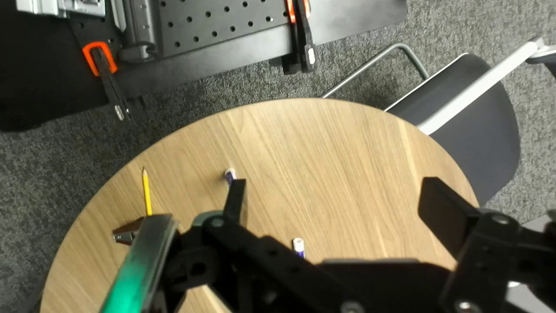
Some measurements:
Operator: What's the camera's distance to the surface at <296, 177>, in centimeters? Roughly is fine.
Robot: 56
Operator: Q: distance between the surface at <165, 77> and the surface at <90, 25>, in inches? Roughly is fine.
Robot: 4
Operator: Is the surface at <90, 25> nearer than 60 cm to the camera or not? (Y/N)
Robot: Y
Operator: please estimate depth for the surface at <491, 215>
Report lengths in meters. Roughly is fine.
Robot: 0.12
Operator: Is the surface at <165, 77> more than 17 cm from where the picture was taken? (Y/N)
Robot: Y
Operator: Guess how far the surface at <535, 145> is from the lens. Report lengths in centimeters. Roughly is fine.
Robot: 160
